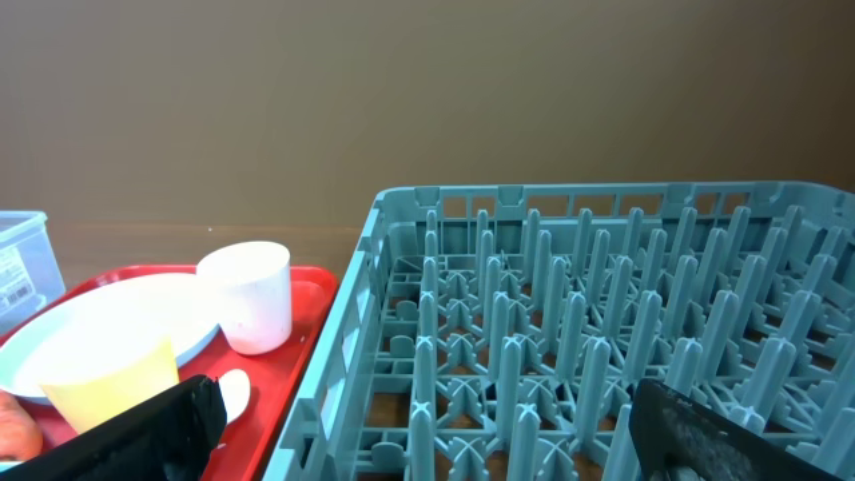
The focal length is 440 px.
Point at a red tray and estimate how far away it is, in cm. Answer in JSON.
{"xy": [274, 369], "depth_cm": 36.6}
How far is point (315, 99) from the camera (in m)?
0.589
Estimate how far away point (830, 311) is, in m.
0.404
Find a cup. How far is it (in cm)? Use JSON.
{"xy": [245, 269], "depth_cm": 37.3}
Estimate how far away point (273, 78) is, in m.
0.583
